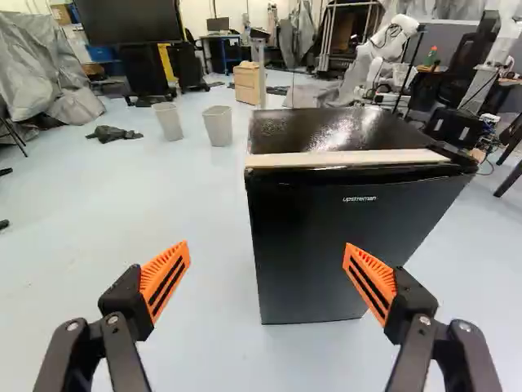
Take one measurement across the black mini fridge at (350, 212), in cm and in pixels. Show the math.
Physical size ~ 46.5 cm
Edges: (250, 218), (449, 207)
Size in the image = sqrt((449 - 250)**2 + (218 - 207)**2) = 199 px
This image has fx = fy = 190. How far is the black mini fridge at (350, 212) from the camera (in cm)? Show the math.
Depth = focal length * physical size / size in the image = 190 * 46.5 / 199 = 44.4 cm
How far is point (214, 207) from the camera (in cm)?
148.3
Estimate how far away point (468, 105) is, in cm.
142.7
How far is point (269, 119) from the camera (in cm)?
59.7
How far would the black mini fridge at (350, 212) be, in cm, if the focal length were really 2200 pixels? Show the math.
Depth = focal length * physical size / size in the image = 2200 * 46.5 / 199 = 514.1 cm
